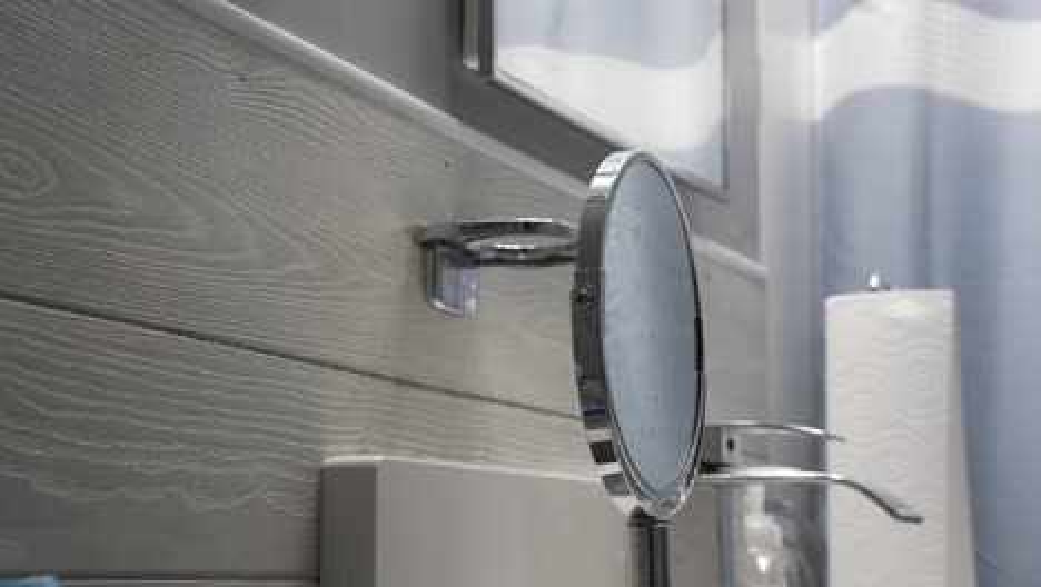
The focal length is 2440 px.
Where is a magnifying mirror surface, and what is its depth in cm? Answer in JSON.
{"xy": [639, 336], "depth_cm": 116.5}
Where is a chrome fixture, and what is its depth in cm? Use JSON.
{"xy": [775, 474], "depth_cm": 135.4}
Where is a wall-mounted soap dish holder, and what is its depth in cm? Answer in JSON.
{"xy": [486, 250], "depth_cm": 129.0}
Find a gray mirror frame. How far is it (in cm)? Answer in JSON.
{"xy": [595, 365], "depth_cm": 110.7}
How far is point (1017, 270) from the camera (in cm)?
180.4
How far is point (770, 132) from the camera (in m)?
1.888
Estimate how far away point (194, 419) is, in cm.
109.2
